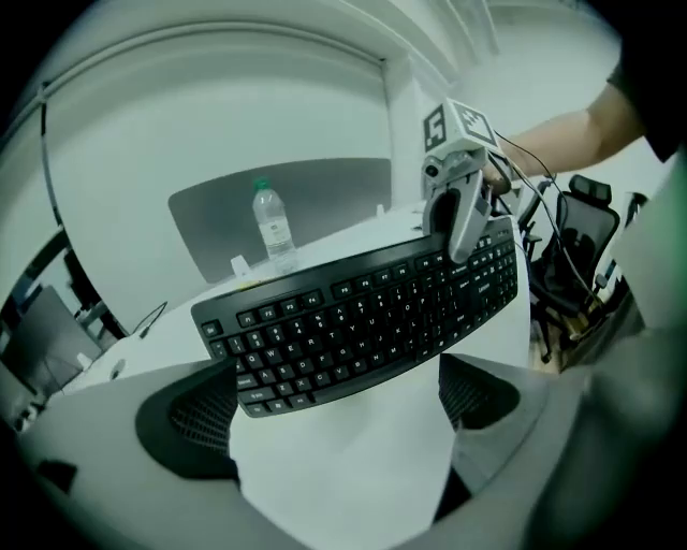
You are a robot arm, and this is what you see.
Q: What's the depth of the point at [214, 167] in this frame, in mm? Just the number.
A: 425
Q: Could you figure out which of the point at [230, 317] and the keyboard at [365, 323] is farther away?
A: keyboard at [365, 323]
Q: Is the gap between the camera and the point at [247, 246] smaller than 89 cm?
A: Yes
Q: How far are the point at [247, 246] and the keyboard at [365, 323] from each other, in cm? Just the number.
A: 38.2
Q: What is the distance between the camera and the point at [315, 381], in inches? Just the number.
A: 5.1
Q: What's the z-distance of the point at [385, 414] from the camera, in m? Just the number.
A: 0.134
